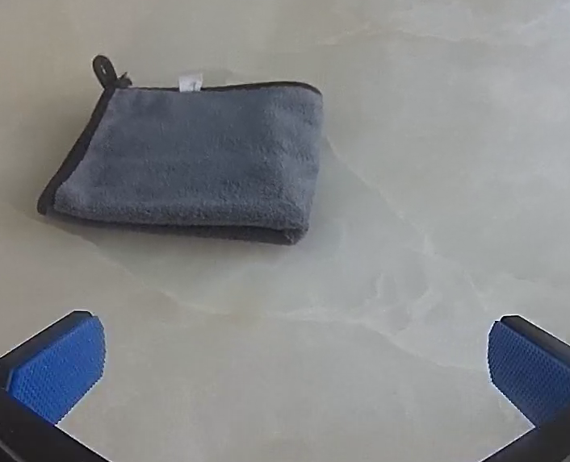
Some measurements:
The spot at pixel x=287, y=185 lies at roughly 405 mm from the camera.
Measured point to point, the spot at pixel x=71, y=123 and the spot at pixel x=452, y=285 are 366 mm apart.
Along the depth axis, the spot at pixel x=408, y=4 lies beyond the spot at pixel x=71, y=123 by 115 mm.
